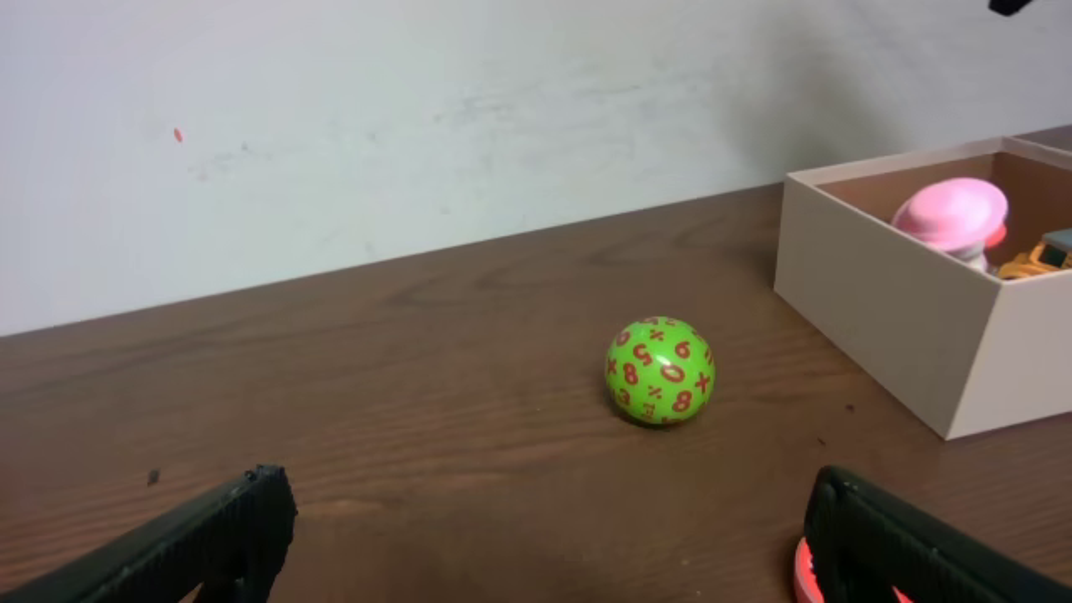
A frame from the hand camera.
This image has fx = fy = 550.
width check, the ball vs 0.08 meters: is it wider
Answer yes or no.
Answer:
No
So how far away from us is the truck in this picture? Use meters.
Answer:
0.354 meters
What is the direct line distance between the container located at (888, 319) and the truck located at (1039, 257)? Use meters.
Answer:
0.127 meters
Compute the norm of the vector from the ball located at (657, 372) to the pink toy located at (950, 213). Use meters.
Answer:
0.205 meters
